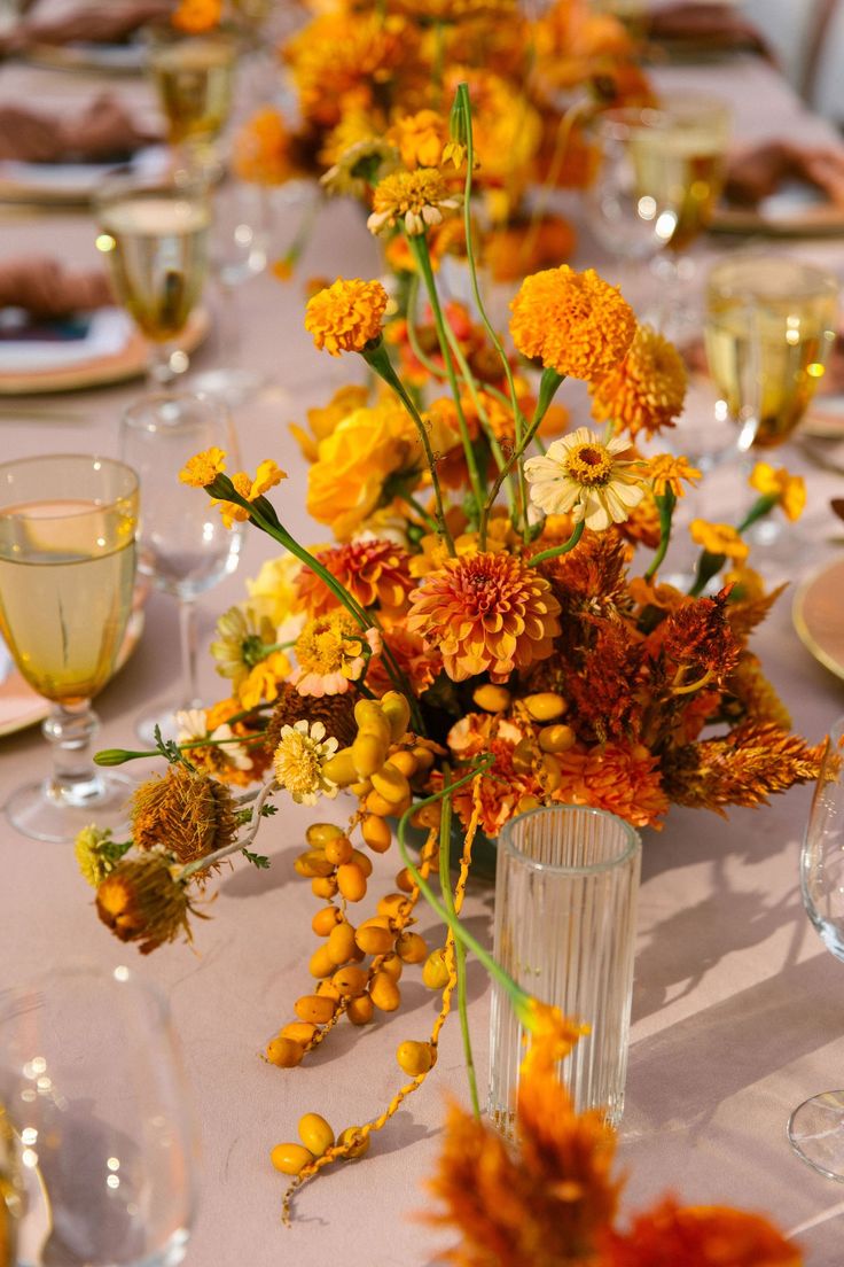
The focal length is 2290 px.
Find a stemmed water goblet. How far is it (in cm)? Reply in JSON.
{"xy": [179, 520], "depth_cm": 140.9}
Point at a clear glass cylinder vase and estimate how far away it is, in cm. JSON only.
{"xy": [567, 948], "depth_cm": 107.5}
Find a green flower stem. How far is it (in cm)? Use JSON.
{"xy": [469, 255], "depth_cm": 114.1}
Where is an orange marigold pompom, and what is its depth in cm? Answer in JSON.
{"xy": [486, 614], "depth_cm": 111.8}
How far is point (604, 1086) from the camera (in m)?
1.112
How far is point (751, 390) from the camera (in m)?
1.644
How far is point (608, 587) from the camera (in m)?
1.171
